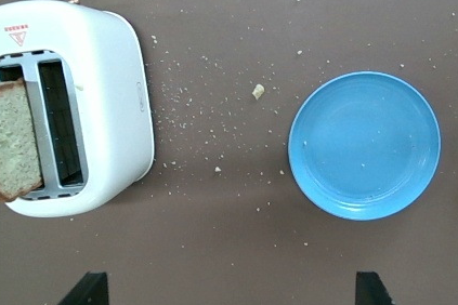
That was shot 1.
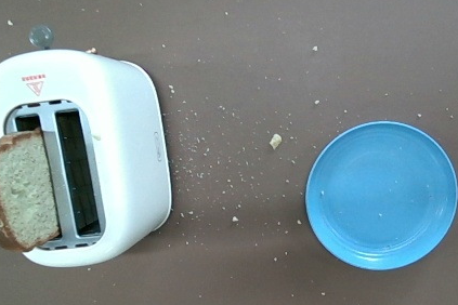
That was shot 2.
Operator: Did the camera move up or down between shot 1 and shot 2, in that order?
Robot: Up
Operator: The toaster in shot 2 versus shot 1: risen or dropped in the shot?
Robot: Dropped
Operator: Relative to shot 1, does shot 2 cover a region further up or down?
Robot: Up
